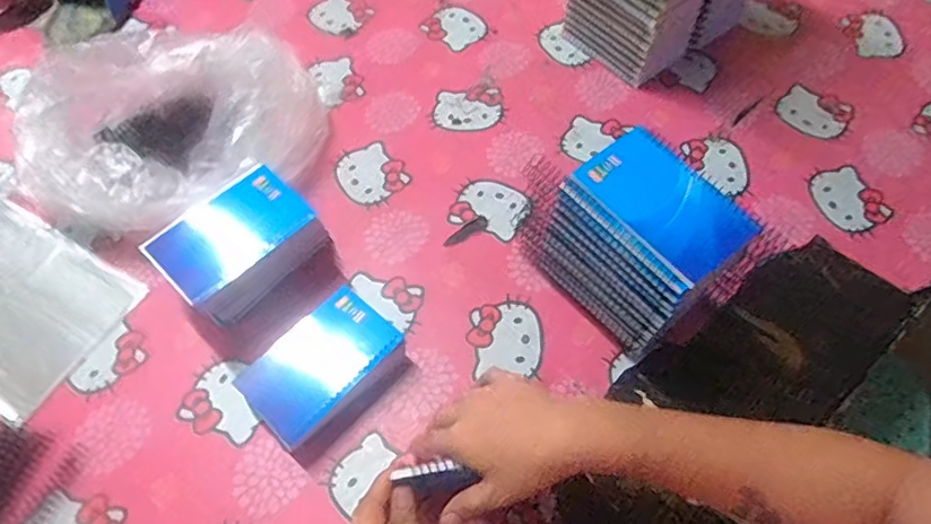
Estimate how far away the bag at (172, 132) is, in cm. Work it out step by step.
Edge pixels: (15, 170), (312, 78)
True size ≈ 33.1 cm
Apparent size = √((312 − 15)² + (170 − 78)²) = 311 px
Focal length ≈ 630 px
Depth = focal length × true size ÷ apparent size = 630 × 33.1 ÷ 311 = 67.1 cm
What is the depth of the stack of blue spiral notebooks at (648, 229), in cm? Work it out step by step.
Edge pixels: (693, 169), (573, 298)
True size ≈ 15.7 cm
Apparent size = √((693 − 573)² + (298 − 169)²) = 176 px
Depth = focal length × true size ÷ apparent size = 630 × 15.7 ÷ 176 = 56.2 cm
